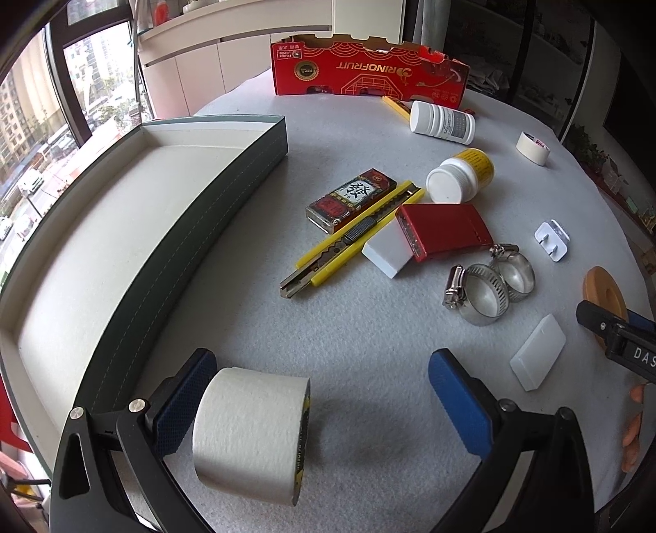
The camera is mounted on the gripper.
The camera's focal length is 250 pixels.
does the green tray at 230,192 sit closer to the lens than the white tape roll at 250,435 does
[A] No
[B] Yes
[A] No
From where this photo was taken, how far away is the spot at 221,290?
[A] 9.1cm
[B] 6.2cm
[C] 13.1cm
[C] 13.1cm
With the spot at 231,362 as zero, what's the depth of the spot at 363,180?
[A] 5.4cm
[B] 1.5cm
[C] 0.8cm
[D] 2.9cm
[A] 5.4cm
Is the spot at 155,348 or the spot at 168,130 the nearer one?
[A] the spot at 155,348
[B] the spot at 168,130
[A] the spot at 155,348
camera distance: the spot at 320,93 less than the spot at 381,201?
[A] No
[B] Yes
[A] No
Could you tell me how far apart the green tray at 230,192 and the white tape roll at 250,435 really are?
[A] 13.4cm
[B] 28.9cm
[C] 6.2cm
[D] 62.4cm
[A] 13.4cm
Kindly provide the distance between the spot at 381,201 and the spot at 155,348.
[A] 16.4cm
[B] 10.0cm
[C] 6.0cm
[A] 16.4cm
